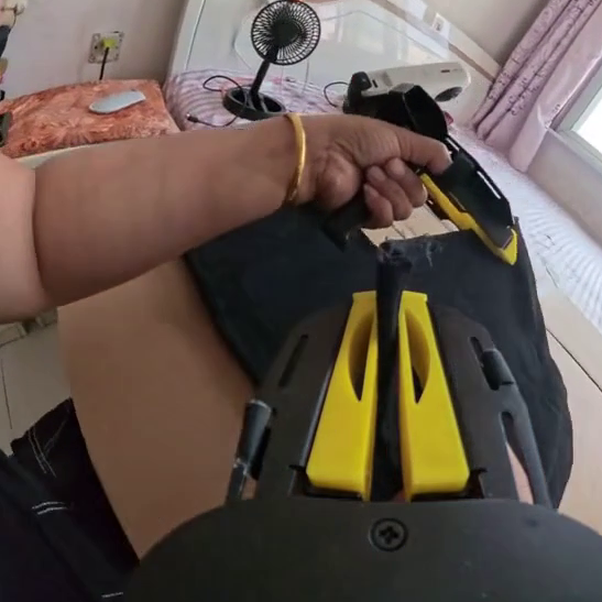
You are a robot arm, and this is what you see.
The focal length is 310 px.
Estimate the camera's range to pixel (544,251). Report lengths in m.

1.045

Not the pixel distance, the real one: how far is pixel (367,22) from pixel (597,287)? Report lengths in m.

1.821

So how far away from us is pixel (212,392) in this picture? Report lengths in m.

0.358

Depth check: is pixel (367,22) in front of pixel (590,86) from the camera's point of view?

yes

